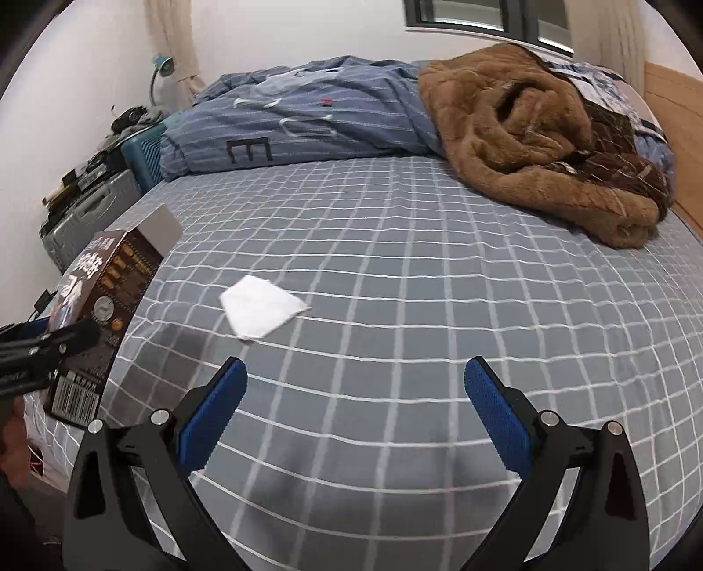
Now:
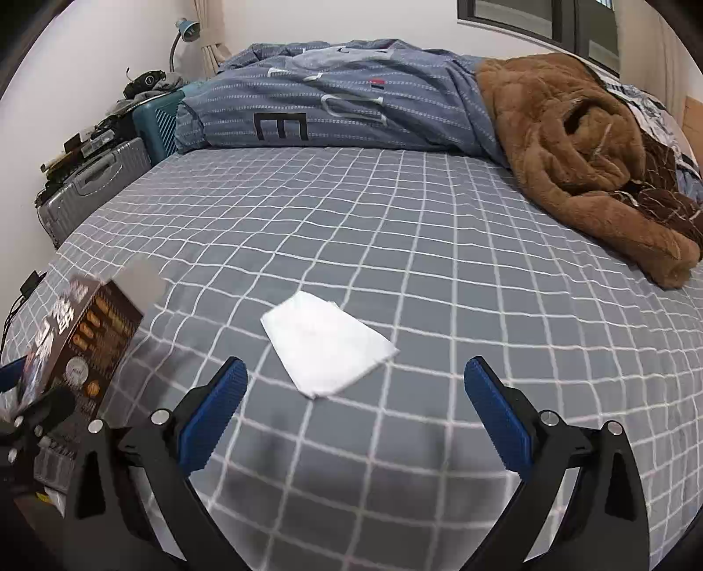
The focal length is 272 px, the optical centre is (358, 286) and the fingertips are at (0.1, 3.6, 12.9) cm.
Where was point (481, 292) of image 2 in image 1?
[389, 263]
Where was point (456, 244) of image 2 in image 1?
[378, 230]
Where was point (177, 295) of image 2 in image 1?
[165, 290]
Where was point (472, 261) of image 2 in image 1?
[388, 241]
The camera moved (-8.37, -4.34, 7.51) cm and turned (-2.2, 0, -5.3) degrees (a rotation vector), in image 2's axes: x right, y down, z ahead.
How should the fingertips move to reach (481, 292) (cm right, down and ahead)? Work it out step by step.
Match in image 1: (389, 263)
Lens distortion: too large to triangulate
Depth by eye: about 25.6 cm
Right of the camera: about 12.6 cm
Down from the camera: about 0.7 cm
From the fingertips = (right, down, depth) - fingertips = (12.6, 0.7, 25.6) - (0.1, 3.6, 12.9) = (12.5, -2.9, 12.7) cm
Between the fingers? no
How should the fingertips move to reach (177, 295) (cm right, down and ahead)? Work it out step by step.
Match in image 1: (165, 290)
Lens distortion: too large to triangulate
Depth by eye: about 25.3 cm
Right of the camera: about -20.1 cm
Down from the camera: about 1.1 cm
From the fingertips = (right, down, depth) - fingertips = (-20.1, 1.1, 25.3) - (0.1, 3.6, 12.9) = (-20.2, -2.5, 12.4) cm
Between the fingers? no
